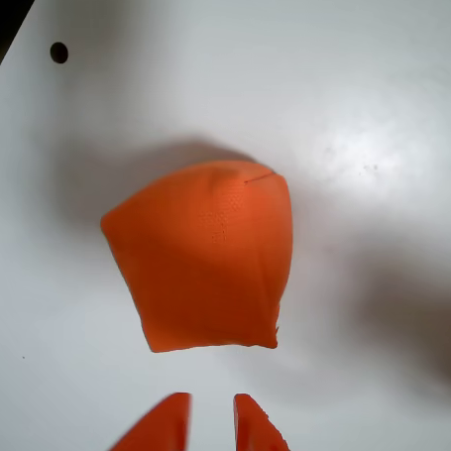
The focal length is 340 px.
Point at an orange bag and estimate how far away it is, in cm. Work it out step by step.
Pixel: (204, 259)
Edges: (194, 166), (201, 346)
Apparent size = √((201 - 194)² + (346 - 166)²) = 180 px
True size ≈ 6.2 cm
Depth = focal length × true size / apparent size = 340 × 6.2 / 180 = 11.7 cm
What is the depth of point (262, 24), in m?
0.149
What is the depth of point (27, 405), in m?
0.256
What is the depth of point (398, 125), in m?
0.144
